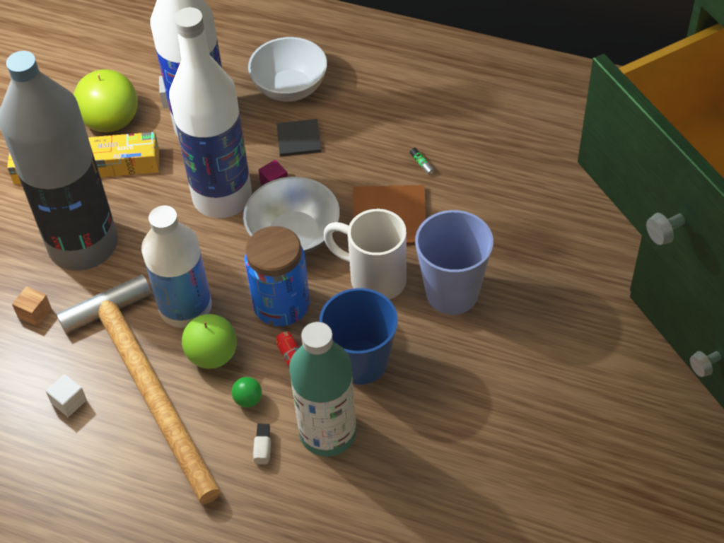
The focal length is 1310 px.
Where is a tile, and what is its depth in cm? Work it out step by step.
Position in the image: (298, 137)
Edge pixels: (278, 139), (318, 135)
Size in the image = √((318 - 278)² + (139 - 135)²) = 40 px
Physical size ≈ 5.3 cm
Depth = focal length · physical size / size in the image = 1310 · 5.3 / 40 = 173.6 cm
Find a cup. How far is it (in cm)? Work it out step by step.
Position in the image: (454, 251)
Edge pixels: (434, 308), (462, 211)
Size in the image = √((462 - 434)² + (308 - 211)²) = 101 px
Physical size ≈ 12.0 cm
Depth = focal length · physical size / size in the image = 1310 · 12.0 / 101 = 155.6 cm
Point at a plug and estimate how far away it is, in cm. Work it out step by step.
Position in the image: (262, 444)
Edge pixels: (261, 423), (261, 463)
Size in the image = 463 - 423 = 40 px
Physical size ≈ 4.5 cm
Depth = focal length · physical size / size in the image = 1310 · 4.5 / 40 = 147.4 cm
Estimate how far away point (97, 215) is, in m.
1.54
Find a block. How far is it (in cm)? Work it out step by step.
Position in the image: (66, 395)
Edge pixels: (54, 383), (78, 407)
Size in the image = √((78 - 54)² + (407 - 383)²) = 34 px
Physical size ≈ 3.8 cm
Depth = focal length · physical size / size in the image = 1310 · 3.8 / 34 = 146.4 cm
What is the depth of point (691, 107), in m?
1.26
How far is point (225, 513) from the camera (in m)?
1.39
